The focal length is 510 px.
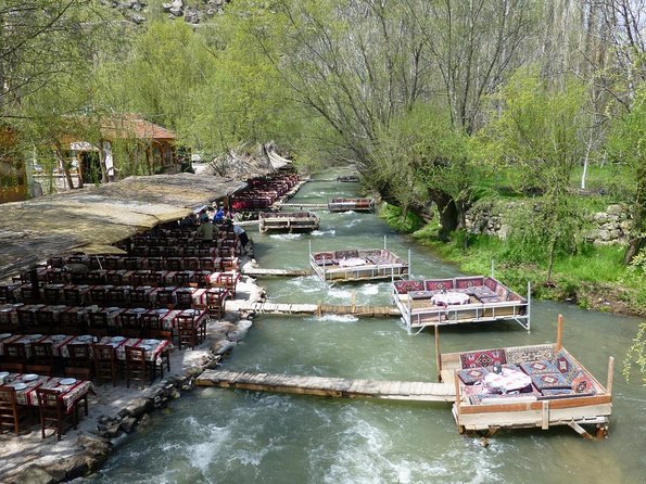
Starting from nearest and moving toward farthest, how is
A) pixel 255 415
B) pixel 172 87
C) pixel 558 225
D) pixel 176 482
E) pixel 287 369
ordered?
pixel 176 482 → pixel 255 415 → pixel 287 369 → pixel 558 225 → pixel 172 87

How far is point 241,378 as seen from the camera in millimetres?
12702

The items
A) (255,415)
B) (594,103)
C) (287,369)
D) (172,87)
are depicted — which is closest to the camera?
(255,415)

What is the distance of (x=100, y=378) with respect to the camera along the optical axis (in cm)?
1201

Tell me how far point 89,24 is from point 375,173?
63.5ft

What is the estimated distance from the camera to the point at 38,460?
355 inches

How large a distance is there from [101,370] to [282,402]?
4.31 m

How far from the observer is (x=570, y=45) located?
2977 cm

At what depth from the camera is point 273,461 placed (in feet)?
32.7

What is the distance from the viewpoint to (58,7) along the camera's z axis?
10756 millimetres

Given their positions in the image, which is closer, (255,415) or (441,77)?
(255,415)

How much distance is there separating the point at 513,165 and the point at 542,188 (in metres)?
1.55

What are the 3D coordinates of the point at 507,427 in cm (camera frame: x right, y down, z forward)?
(376, 377, 1042)

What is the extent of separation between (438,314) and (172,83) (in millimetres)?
37365

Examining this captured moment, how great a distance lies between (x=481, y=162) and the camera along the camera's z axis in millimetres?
22969

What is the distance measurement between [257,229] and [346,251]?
12.7m

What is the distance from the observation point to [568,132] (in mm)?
19268

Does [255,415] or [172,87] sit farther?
[172,87]

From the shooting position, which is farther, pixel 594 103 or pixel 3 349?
pixel 594 103

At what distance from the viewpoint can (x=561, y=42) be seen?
30.9 metres

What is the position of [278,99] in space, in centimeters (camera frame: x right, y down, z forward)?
(-279, -893, 3185)

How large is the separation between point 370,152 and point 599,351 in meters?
16.5

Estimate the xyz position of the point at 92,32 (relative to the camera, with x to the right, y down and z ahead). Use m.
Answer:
(-4.99, -4.55, 11.00)
